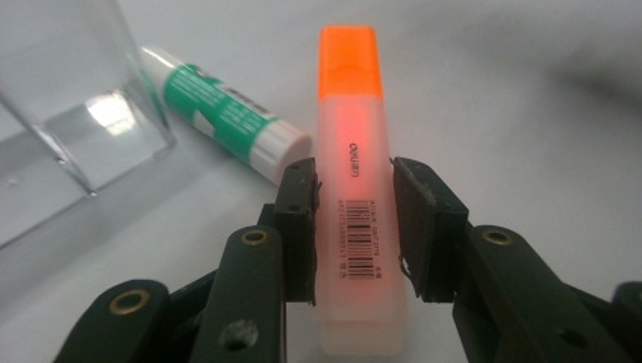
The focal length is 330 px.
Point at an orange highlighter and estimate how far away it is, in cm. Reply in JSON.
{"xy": [359, 277], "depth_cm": 7.8}
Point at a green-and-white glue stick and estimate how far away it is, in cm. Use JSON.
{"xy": [261, 138], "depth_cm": 13.3}
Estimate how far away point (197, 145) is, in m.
0.160
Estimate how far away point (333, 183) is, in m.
0.088
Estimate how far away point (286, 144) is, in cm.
13.1
